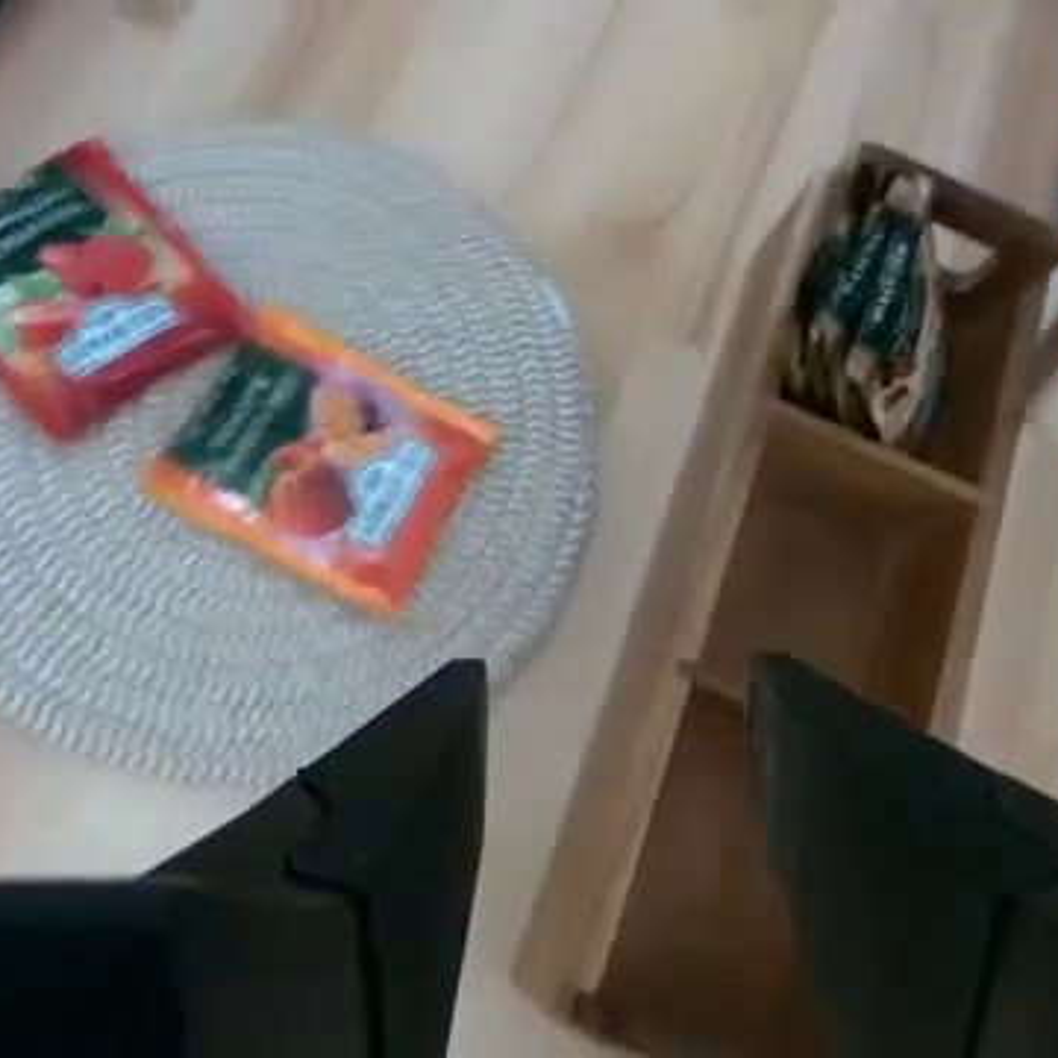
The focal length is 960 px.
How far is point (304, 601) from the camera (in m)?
0.26
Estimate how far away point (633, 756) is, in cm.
22.3
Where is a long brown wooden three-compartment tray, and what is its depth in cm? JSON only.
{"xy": [830, 542], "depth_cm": 29.3}
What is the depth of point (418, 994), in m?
0.07
